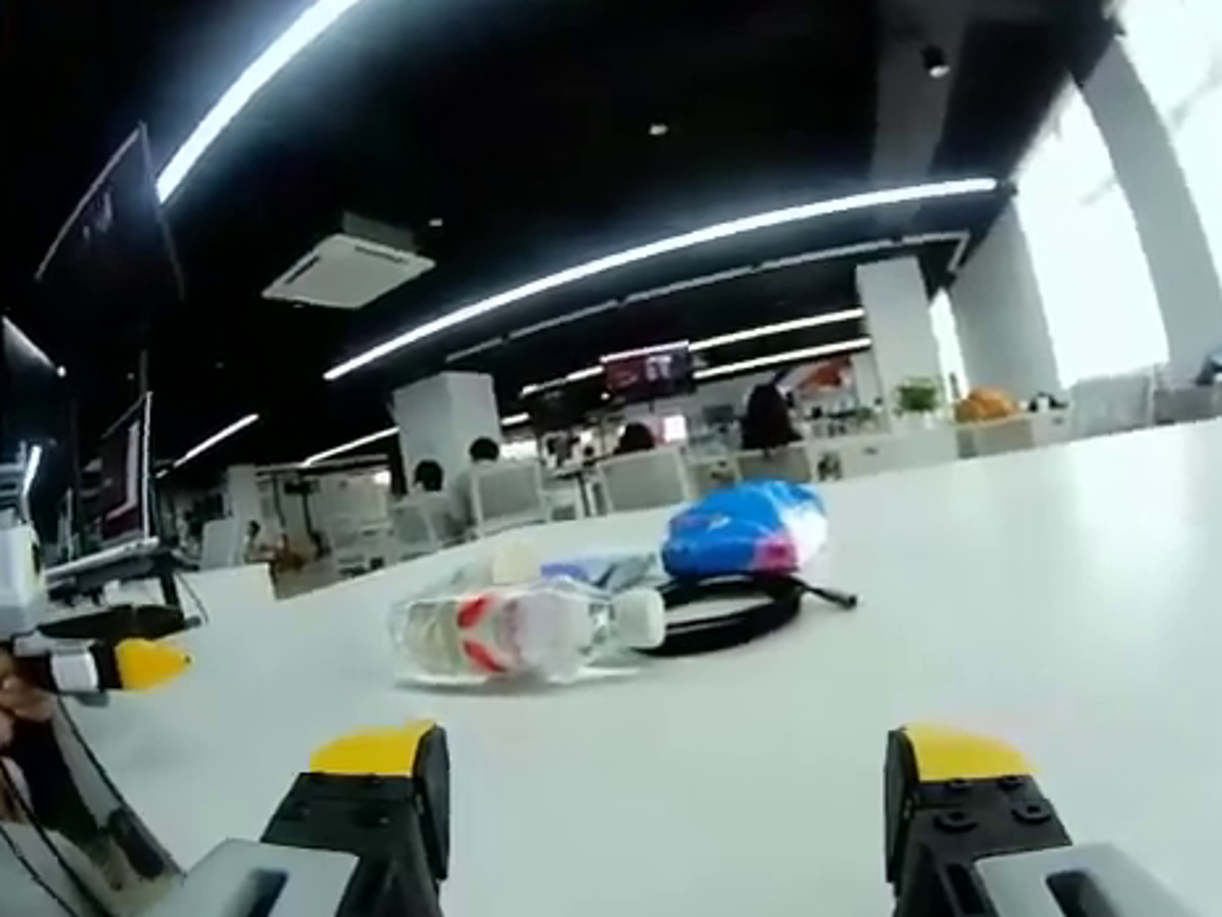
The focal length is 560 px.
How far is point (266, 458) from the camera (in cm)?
473.5
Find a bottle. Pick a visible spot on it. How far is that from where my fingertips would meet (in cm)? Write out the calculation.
Where the fingertips would meet: at (700, 714), depth ≈ 12.8 cm
Bottle: at (537, 629), depth ≈ 30.1 cm
Forward = object depth − fingertip depth = 30.1 − 12.8 = 17.3 cm
Right of the fingertips ≈ -7.6 cm
Down from the fingertips ≈ 2.4 cm
Total distance = √(forward² + right² + down²) = √(17.3² + (-7.6)² + 2.4²) = 19.0 cm
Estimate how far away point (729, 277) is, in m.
4.967
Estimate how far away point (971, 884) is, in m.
0.052
